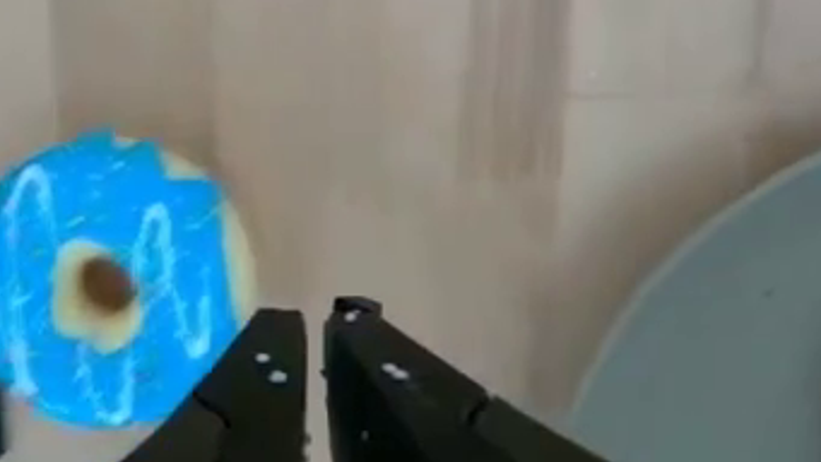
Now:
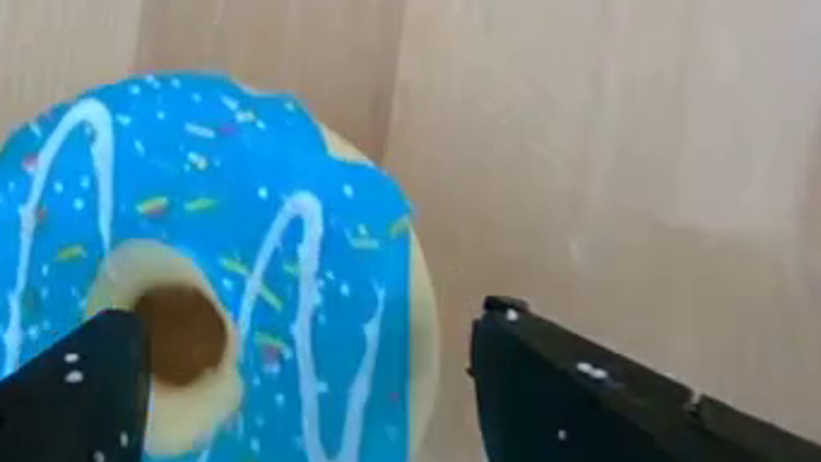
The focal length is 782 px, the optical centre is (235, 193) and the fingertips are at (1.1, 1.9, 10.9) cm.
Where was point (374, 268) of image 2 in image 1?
[201, 238]
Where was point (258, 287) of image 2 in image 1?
[141, 258]
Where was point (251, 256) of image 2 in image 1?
[134, 241]
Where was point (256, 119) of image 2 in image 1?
[125, 165]
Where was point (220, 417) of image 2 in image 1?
[134, 328]
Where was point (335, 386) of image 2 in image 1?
[192, 303]
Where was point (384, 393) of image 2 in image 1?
[217, 302]
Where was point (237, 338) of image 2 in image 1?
[136, 286]
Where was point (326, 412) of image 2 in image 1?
[189, 316]
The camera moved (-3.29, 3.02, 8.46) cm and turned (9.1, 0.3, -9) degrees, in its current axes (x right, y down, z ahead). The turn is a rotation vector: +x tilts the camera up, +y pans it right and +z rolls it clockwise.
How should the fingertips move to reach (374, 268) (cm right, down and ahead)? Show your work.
In image 1: (201, 238)
Lens distortion: small
Corrected for the turn = (201, 238) rotated by (-9.1, -0.3, 9) degrees = (179, 358)
Parallax in x = 179 - 374 = -195 px
Pixels from centre = 179 - 235 = -56 px
Depth = (focal length · move right - pixels from centre · move ahead) / parallax = (782 · (-3.29) - (-56) · 8.46) / (-195) = (-2572.78 - (-473.76)) / (-195) = -2099.02 / (-195) = 10.8 cm
Right of the camera = (x - centre x) · depth / focal length = (374 - 235) · 10.8 / 782 = 1.9 cm
Down from the camera = (y - centre y) · depth / focal length = (268 - 193) · 10.8 / 782 = 1.0 cm
Offset = (right, down, depth) - fingertips = (1.9, 1.0, 10.8) - (1.1, 1.9, 10.9) = (0.8, -0.9, -0.1) cm
If I closed now, would that point be between the fingertips? yes
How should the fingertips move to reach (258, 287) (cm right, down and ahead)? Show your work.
In image 1: (141, 258)
Lens distortion: small
Corrected for the turn = (141, 258) rotated by (-9.1, -0.3, 9) degrees = (115, 369)
Parallax in x = 115 - 258 = -143 px
Pixels from centre = 115 - 235 = -120 px
Depth = (focal length · move right - pixels from centre · move ahead) / parallax = (782 · (-3.29) - (-120) · 8.46) / (-143) = (-2572.78 - (-1015.2)) / (-143) = -1557.58 / (-143) = 10.9 cm
Right of the camera = (x - centre x) · depth / focal length = (258 - 235) · 10.9 / 782 = 0.3 cm
Down from the camera = (y - centre y) · depth / focal length = (287 - 193) · 10.9 / 782 = 1.3 cm
Offset = (right, down, depth) - fingertips = (0.3, 1.3, 10.9) - (1.1, 1.9, 10.9) = (-0.8, -0.6, 0.0) cm
If I closed now, would that point be between the fingertips? yes
